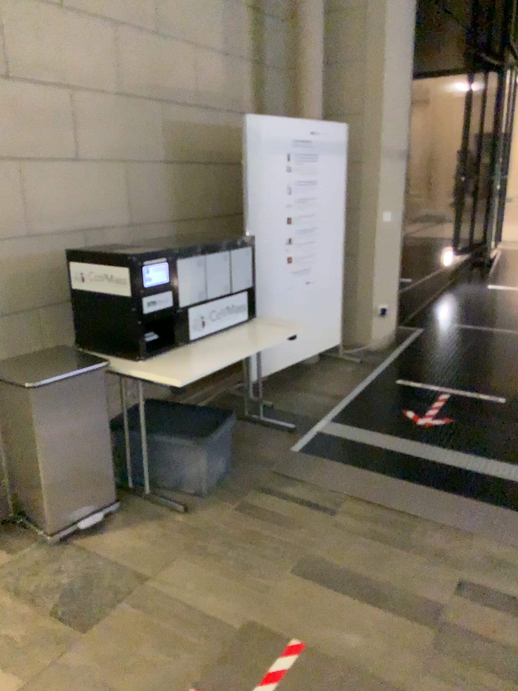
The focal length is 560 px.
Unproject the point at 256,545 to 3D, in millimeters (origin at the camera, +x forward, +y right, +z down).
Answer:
(2461, -7, 907)

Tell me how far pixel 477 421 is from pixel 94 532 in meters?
2.31

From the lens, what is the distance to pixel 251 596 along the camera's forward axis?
2.15 meters

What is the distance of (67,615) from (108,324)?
1.30 meters

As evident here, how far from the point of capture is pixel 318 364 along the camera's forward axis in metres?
4.77

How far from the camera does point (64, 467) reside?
8.27 ft

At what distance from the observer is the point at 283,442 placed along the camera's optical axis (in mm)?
3418

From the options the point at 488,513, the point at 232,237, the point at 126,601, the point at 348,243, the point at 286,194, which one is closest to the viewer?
the point at 126,601

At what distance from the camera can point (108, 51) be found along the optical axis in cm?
332

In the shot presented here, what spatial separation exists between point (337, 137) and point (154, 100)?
1.45m

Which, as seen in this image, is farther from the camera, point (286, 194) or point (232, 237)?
point (232, 237)

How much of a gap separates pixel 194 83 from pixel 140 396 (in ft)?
7.67

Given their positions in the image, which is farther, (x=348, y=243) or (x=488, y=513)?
(x=348, y=243)

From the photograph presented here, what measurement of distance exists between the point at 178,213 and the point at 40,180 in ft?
3.86

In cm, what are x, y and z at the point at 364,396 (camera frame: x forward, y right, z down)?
(392, 74, 41)

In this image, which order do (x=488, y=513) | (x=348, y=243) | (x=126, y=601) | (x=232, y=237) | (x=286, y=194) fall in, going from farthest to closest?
1. (x=348, y=243)
2. (x=232, y=237)
3. (x=286, y=194)
4. (x=488, y=513)
5. (x=126, y=601)

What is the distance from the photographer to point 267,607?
82.4 inches

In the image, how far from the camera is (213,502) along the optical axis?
281 centimetres

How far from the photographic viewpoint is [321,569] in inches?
90.3

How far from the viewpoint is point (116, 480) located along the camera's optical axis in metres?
2.99

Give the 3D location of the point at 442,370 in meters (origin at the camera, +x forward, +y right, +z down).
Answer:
(4.29, 1.41, 0.24)

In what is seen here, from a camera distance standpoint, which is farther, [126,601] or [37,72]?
[37,72]

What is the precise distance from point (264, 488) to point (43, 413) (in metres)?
1.19
